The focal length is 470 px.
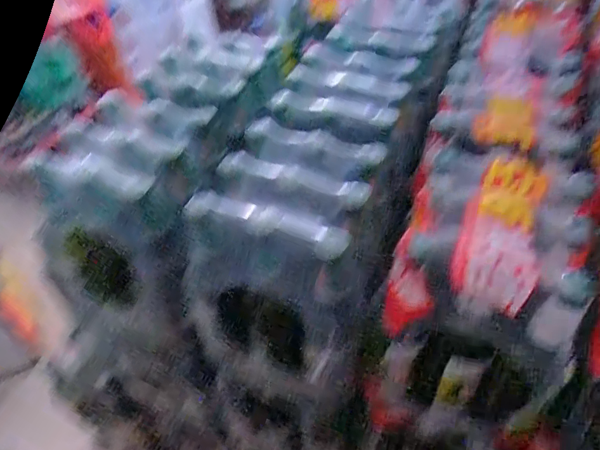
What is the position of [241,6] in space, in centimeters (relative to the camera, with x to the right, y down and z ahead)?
(-28.5, -106.0, 229.3)

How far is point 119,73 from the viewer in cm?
179.4

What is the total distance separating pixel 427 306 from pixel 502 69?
37.8 cm

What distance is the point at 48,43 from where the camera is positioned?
5.102ft

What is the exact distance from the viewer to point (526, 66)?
0.661 m

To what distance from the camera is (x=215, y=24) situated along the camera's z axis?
7.549 ft

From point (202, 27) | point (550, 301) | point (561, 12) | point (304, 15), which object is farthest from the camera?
point (202, 27)

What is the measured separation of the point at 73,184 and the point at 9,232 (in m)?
0.946

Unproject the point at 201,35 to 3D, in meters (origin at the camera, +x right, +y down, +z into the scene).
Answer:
(-0.474, -0.909, 2.269)

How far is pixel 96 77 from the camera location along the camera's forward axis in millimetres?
1771

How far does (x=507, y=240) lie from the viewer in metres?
0.415

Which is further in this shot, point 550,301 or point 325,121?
point 325,121

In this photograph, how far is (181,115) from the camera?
0.581m

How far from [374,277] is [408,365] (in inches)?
5.07

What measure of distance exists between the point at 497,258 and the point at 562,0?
502mm

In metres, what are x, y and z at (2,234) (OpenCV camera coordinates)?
(-0.794, 0.026, 1.260)

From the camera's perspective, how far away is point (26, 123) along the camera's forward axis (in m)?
1.572

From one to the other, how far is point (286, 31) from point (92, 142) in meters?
0.665

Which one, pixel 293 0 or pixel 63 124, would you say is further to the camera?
pixel 63 124

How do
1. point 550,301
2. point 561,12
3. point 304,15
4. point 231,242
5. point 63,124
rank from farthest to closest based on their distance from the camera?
1. point 63,124
2. point 304,15
3. point 561,12
4. point 231,242
5. point 550,301

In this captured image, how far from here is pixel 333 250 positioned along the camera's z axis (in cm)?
44.3

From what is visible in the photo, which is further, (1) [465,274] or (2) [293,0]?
(2) [293,0]

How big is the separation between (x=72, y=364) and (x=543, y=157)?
87.6cm
